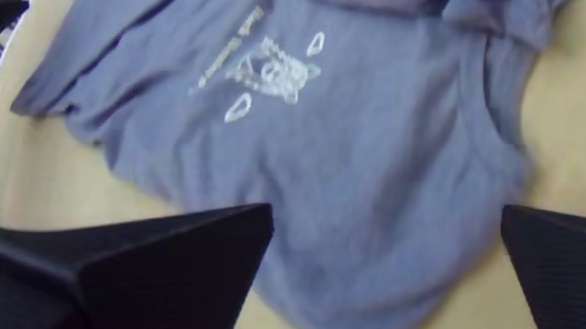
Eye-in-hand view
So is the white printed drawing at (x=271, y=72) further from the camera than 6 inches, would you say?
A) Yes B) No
A)
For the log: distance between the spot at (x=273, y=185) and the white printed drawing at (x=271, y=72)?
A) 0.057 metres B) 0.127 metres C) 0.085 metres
C)
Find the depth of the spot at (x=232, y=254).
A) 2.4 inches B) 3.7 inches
B)
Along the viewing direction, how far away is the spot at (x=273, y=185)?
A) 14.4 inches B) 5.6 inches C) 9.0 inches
C)
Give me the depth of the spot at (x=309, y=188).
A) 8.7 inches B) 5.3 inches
A)
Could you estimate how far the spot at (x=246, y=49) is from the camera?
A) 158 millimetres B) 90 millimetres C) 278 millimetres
C)
